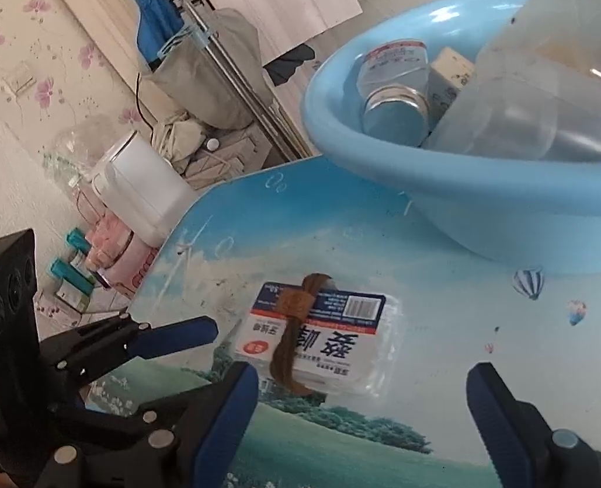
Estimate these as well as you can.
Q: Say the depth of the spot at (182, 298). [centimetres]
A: About 29.6 cm.
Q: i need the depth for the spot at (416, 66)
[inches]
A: I'd estimate 6.3 in.
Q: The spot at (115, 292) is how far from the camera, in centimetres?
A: 70.1 cm or so.
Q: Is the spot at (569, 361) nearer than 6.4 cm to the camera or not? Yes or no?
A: No.
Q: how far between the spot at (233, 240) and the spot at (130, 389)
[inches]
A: Close to 6.2 in.
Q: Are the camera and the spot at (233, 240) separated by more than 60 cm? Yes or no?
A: No.
